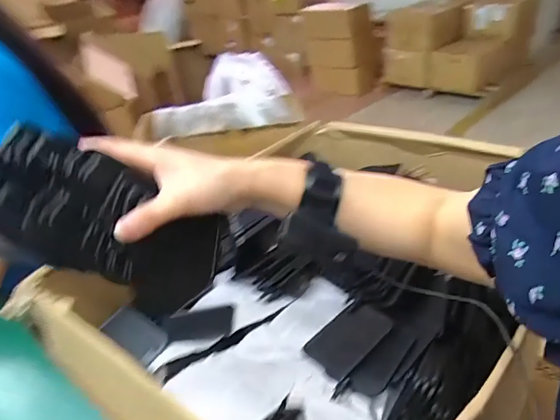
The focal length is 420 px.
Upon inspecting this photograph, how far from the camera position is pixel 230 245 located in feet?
2.188

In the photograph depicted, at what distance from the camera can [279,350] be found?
0.532 meters

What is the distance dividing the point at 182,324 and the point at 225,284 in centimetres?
10.1

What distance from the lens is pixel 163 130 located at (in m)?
1.833

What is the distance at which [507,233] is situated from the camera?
25.2 centimetres

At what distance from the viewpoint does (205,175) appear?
372 millimetres

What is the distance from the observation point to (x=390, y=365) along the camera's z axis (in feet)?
1.512

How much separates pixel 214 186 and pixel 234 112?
5.152ft

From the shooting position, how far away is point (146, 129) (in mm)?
1852

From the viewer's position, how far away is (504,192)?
0.890ft

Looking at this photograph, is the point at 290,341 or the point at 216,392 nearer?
the point at 216,392

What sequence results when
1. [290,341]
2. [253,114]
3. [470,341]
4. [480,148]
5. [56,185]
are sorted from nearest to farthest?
[56,185]
[470,341]
[290,341]
[480,148]
[253,114]

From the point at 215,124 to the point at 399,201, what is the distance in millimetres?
1591

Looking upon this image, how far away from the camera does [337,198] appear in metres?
0.388

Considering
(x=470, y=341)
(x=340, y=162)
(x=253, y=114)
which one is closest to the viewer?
(x=470, y=341)

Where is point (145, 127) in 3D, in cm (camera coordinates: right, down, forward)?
(-54.0, -33.2, 185.0)

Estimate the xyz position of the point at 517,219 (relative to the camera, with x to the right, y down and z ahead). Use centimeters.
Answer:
(14.9, 0.6, 24.8)

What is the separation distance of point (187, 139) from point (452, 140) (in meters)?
1.105

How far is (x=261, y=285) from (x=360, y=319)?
0.588ft

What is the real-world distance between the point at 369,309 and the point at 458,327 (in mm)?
112

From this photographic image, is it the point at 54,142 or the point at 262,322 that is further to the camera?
the point at 262,322

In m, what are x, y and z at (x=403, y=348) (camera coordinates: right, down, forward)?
(0.145, 0.161, 0.471)

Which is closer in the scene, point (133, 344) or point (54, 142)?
point (54, 142)
